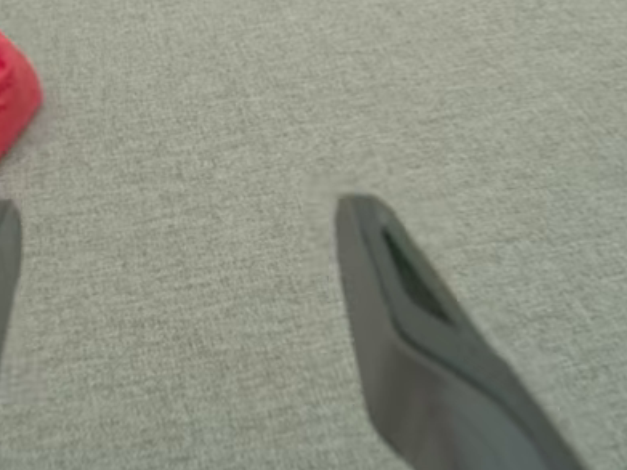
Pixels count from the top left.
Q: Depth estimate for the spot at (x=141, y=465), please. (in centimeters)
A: ~17.2cm
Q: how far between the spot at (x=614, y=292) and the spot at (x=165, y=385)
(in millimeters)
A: ~111mm
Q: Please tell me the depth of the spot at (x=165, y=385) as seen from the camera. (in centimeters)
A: ~18.5cm
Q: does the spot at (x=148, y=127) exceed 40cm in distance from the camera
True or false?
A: false
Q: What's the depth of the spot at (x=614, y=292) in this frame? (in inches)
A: ~8.4in
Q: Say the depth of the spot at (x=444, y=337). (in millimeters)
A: ~86mm
